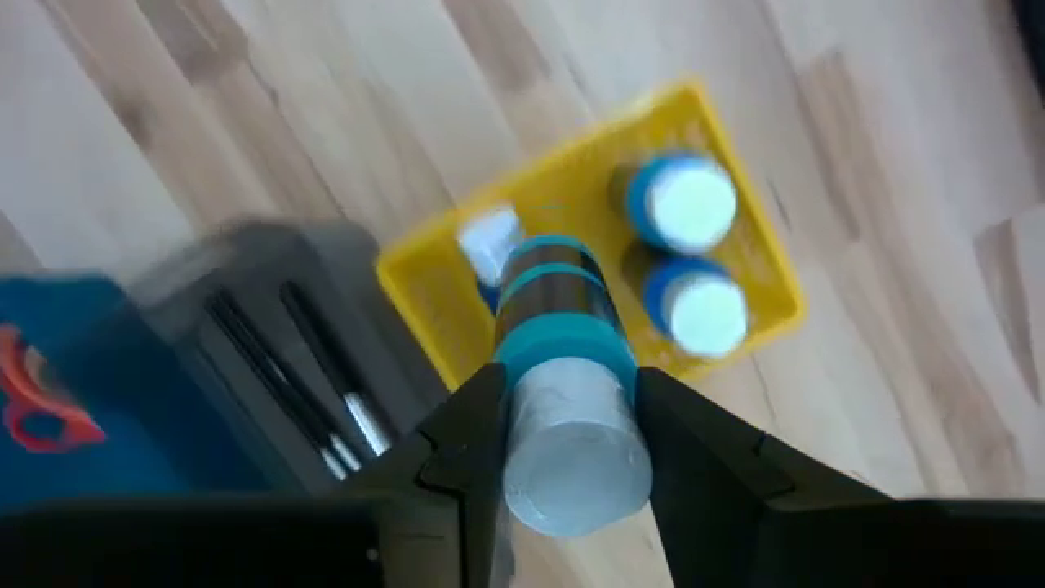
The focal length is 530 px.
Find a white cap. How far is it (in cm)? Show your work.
Location: (578, 471)
Edge pixels: (577, 358), (577, 534)
Size in pixels = 534 - 358 = 176 px
Real size ~ 3.2 cm
Depth = focal length * real size / size in pixels = 530 * 3.2 / 176 = 9.6 cm
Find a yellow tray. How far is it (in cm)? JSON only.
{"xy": [557, 193], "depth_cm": 27.0}
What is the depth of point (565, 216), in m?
0.274
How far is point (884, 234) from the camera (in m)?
0.271
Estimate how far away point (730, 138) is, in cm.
26.4
